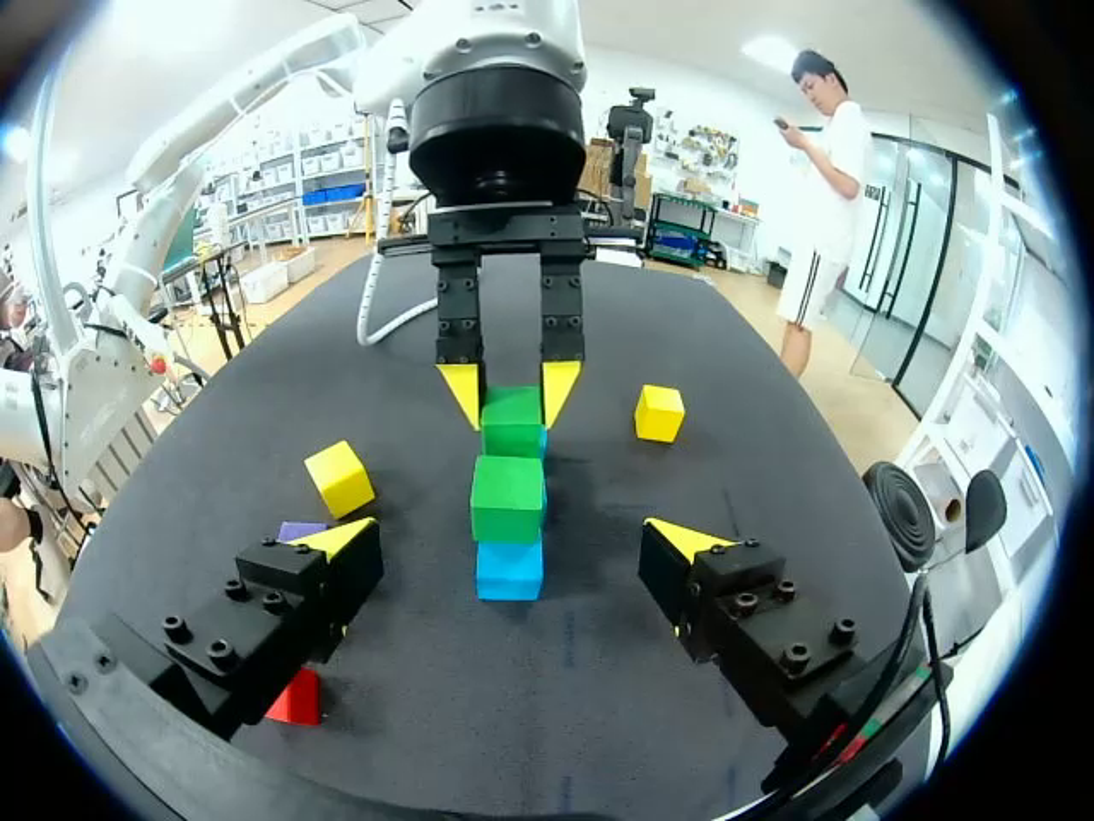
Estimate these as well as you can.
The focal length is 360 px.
**Is the green cube at x=506, y=488's width under 0.04 m?**
Yes.

**Which object lies further away from the lens, the green cube at x=506, y=488 or the yellow cube at x=335, y=469?**
The yellow cube.

**Estimate how far the yellow cube at x=335, y=469 lies from the green cube at x=506, y=488 in the physical scene.**
~0.106 m.

